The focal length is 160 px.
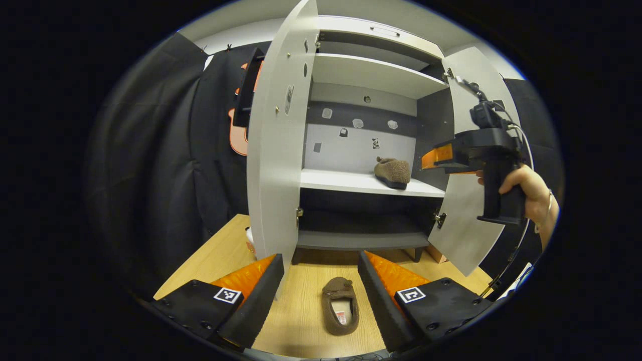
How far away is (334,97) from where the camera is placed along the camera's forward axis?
636mm

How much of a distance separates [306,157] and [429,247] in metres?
0.687

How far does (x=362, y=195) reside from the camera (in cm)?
61.8

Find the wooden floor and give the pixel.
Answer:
(301, 321)

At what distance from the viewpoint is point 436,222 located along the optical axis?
384mm

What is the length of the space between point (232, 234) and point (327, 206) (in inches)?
16.87

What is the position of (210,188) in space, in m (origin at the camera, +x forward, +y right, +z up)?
(0.922, -0.753, -0.039)

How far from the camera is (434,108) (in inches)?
17.27

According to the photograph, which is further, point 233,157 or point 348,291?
point 233,157

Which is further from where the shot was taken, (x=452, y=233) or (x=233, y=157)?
(x=233, y=157)

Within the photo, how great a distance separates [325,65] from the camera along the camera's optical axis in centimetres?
49.2

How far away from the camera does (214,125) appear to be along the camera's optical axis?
2.814 feet

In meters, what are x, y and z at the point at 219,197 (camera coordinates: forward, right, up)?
(0.960, -0.699, -0.111)

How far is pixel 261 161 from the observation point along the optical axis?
13.5cm

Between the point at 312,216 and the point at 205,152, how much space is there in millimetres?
900

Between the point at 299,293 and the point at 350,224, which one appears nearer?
the point at 299,293

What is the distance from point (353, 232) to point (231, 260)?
0.422m

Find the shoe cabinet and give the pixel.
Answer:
(371,74)

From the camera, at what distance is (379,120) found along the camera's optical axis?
2.117 feet
